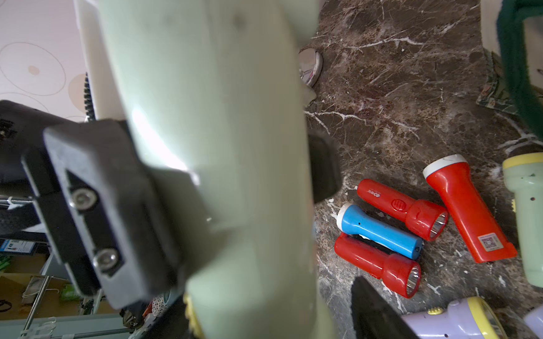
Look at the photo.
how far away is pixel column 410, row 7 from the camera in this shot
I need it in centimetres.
Roughly 41.0 cm.

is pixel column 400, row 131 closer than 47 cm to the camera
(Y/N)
Y.

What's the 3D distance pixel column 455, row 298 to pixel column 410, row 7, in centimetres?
Roughly 47.8 cm.

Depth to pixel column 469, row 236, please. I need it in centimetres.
Roughly 23.2 cm.

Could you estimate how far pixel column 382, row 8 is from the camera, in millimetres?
Roughly 465 mm.

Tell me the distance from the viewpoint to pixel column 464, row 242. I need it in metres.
Roughly 0.256 m.

